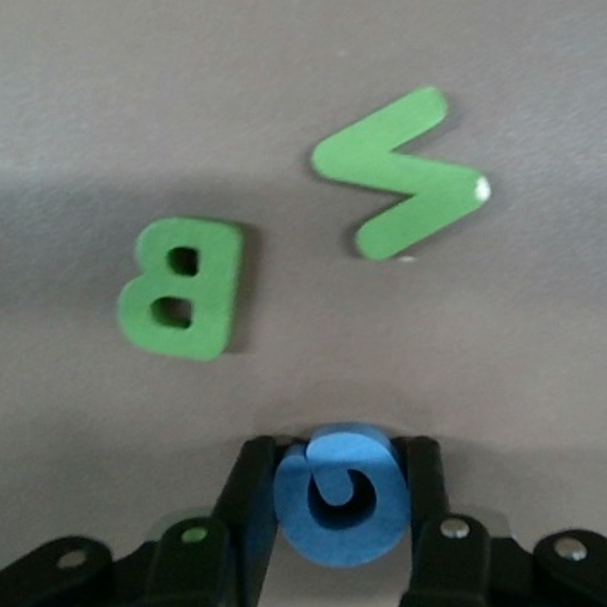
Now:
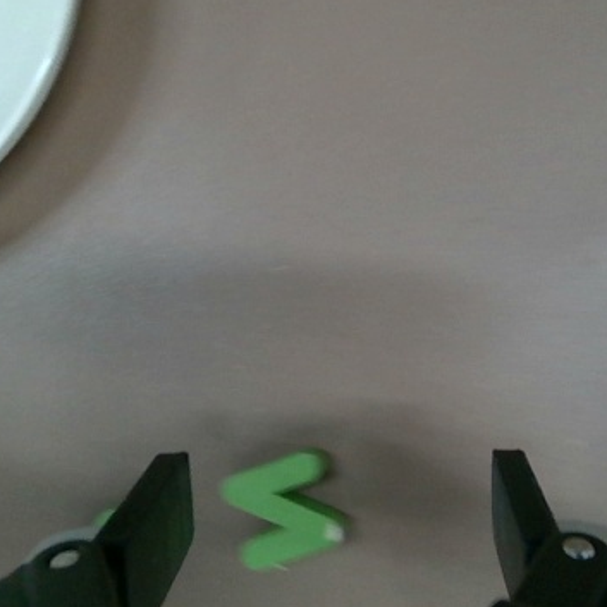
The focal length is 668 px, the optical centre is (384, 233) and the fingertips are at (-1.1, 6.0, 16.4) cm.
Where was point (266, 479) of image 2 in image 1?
[377, 133]
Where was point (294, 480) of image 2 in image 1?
[418, 128]
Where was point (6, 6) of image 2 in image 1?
out of view
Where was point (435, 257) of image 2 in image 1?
out of view
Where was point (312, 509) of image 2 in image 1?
[449, 164]
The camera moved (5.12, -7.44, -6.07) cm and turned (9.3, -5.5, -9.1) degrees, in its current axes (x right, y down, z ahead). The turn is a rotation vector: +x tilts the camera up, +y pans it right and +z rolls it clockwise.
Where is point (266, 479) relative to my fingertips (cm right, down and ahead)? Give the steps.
Match in image 1: (377, 133)
Lens distortion: small
With the camera's turn undone = (377, 133) rotated by (-9.3, 5.5, 9.1) degrees = (448, 247)
Parallax in y = 247 - 479 = -232 px
Pixels from centre = 247 - 233 = 14 px
Depth = (focal length * move down - pixels from centre * move ahead) / parallax = (668 * (-7.44) - 14 * (-6.07)) / (-232) = (-4969.92 - (-84.98)) / (-232) = -4884.94 / (-232) = 21.1 cm
Right of the camera = (x - centre x) * depth / focal length = (266 - 384) * 21.1 / 668 = -3.7 cm
Down from the camera = (y - centre y) * depth / focal length = (479 - 233) * 21.1 / 668 = 7.8 cm
From the fingertips = (right, down, depth) - fingertips = (-3.7, 7.8, 21.1) - (-1.1, 6.0, 16.4) = (-2.6, 1.8, 4.7) cm
Would the fingertips close on that exact spot? no
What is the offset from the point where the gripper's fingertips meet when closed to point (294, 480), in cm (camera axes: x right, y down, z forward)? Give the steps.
Match in image 1: (418, 128)
Lens distortion: small
With the camera's turn undone = (418, 128) rotated by (-9.3, 5.5, 9.1) degrees = (490, 248)
Parallax in y = 248 - 480 = -232 px
Pixels from centre = 248 - 233 = 15 px
Depth = (focal length * move down - pixels from centre * move ahead) / parallax = (668 * (-7.44) - 15 * (-6.07)) / (-232) = (-4969.92 - (-91.05)) / (-232) = -4878.87 / (-232) = 21.0 cm
Right of the camera = (x - centre x) * depth / focal length = (294 - 384) * 21.0 / 668 = -2.8 cm
Down from the camera = (y - centre y) * depth / focal length = (480 - 233) * 21.0 / 668 = 7.8 cm
From the fingertips = (right, down, depth) - fingertips = (-2.8, 7.8, 21.0) - (-1.1, 6.0, 16.4) = (-1.7, 1.8, 4.6) cm
Would the fingertips close on that exact spot? no
